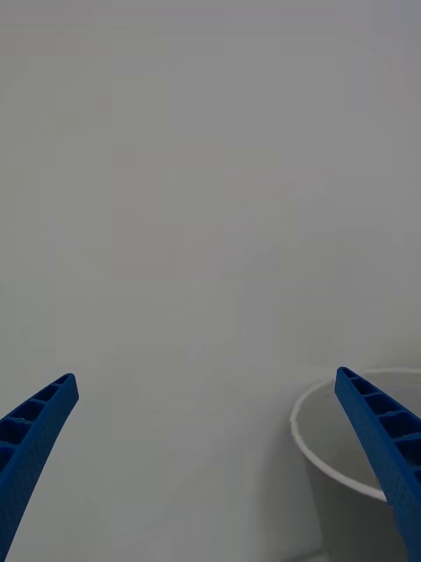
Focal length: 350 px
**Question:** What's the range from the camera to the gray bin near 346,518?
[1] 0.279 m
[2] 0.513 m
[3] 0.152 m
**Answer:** [1] 0.279 m

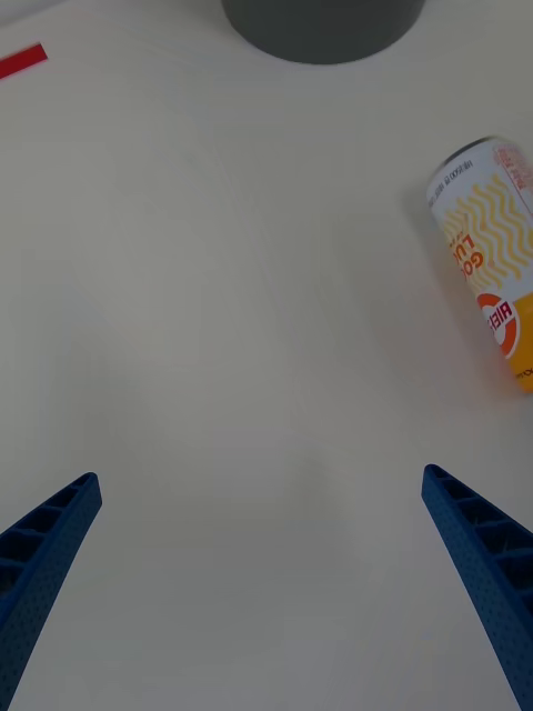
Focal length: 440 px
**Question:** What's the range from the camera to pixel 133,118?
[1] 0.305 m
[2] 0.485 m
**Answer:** [1] 0.305 m

